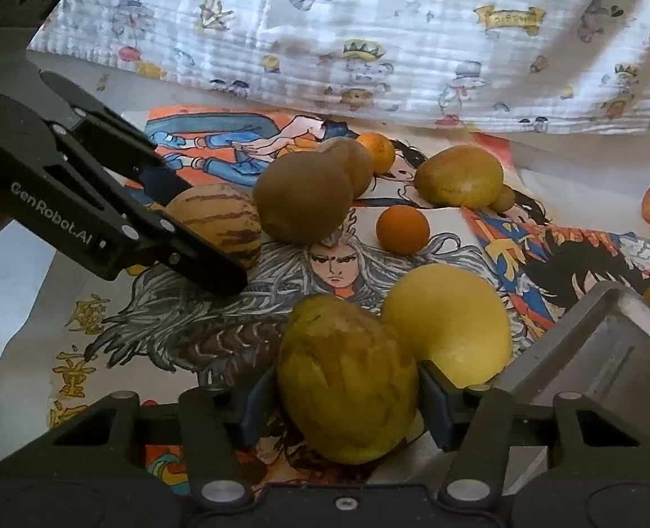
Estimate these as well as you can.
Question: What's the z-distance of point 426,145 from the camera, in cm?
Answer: The camera is 40.6 centimetres from point 426,145.

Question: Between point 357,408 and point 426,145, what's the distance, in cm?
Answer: Best guess: 34.7 centimetres.

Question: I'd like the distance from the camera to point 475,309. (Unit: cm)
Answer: It's about 16.1 centimetres away.

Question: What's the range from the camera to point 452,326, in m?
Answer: It's 0.159 metres away.

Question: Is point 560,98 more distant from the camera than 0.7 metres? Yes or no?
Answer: No

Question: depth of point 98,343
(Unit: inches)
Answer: About 6.2 inches.

